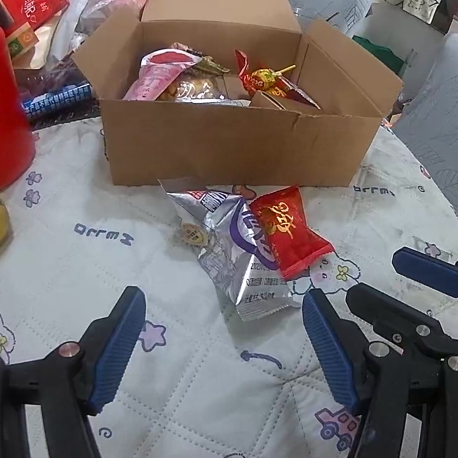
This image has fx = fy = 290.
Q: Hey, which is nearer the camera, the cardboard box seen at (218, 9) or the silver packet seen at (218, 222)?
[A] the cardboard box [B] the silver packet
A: [B] the silver packet
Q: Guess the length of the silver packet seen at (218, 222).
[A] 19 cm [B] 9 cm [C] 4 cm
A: [B] 9 cm
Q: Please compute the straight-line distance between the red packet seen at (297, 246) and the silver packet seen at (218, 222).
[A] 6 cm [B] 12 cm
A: [A] 6 cm
